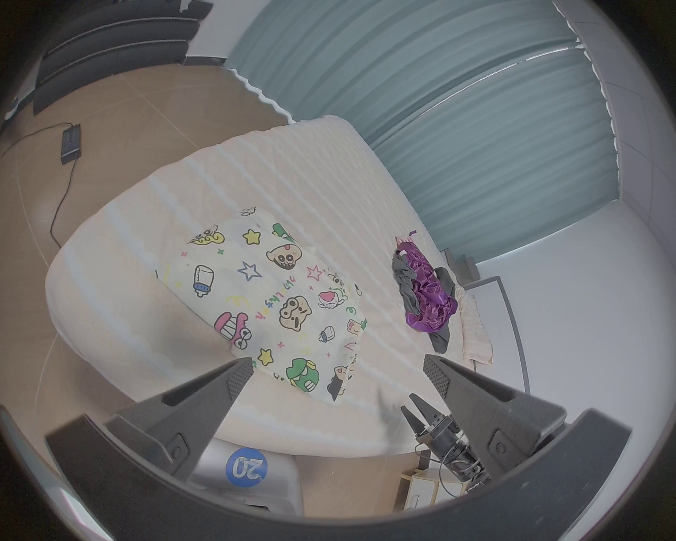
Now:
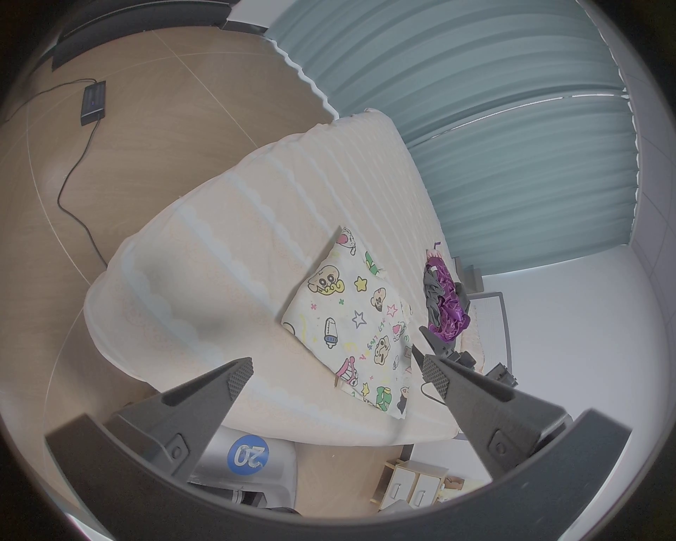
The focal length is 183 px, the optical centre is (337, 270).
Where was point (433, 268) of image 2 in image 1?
[402, 253]
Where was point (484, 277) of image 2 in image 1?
[478, 264]
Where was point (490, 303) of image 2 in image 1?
[489, 289]
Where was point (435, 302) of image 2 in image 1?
[409, 287]
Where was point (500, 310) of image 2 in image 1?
[500, 296]
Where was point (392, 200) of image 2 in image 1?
[341, 187]
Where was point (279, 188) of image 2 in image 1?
[187, 180]
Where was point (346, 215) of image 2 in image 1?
[266, 198]
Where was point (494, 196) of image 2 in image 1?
[471, 178]
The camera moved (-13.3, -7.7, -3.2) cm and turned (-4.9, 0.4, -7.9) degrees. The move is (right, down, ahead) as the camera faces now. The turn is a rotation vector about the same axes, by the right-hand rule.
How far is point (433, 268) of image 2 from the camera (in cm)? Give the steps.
Same point in image 1: (402, 253)
Lens distortion: too large to triangulate
Depth by eye ≈ 65.5 cm
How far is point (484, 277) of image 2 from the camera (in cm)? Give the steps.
Same point in image 1: (478, 264)
Lens distortion: too large to triangulate
Depth by eye ≈ 186.2 cm
